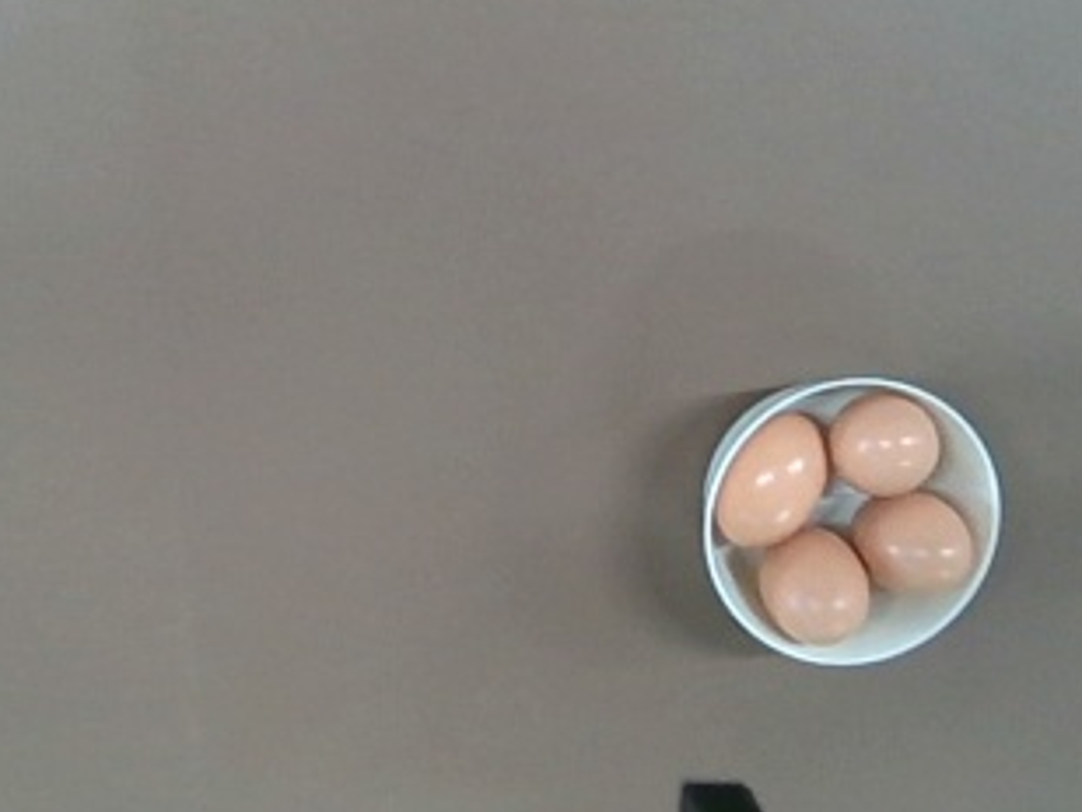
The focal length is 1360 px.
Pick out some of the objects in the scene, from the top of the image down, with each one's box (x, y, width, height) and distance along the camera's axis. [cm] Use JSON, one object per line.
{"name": "white bowl", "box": [700, 378, 301, 287], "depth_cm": 54.6}
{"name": "brown egg", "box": [826, 392, 116, 105], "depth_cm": 53.1}
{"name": "brown egg", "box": [714, 413, 112, 137], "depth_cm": 53.8}
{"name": "brown egg", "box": [851, 494, 126, 98], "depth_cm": 53.6}
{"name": "brown egg", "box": [756, 528, 112, 116], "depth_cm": 53.7}

